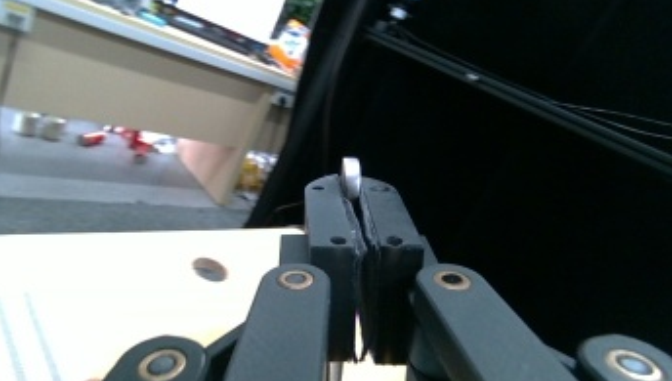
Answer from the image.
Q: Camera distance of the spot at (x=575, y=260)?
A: ~1.16 m.
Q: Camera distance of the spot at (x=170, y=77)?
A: ~1.66 m.
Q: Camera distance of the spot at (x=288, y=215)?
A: ~1.77 m.
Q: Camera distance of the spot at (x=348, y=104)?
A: ~1.59 m.
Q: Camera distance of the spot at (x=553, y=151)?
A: ~1.20 m.
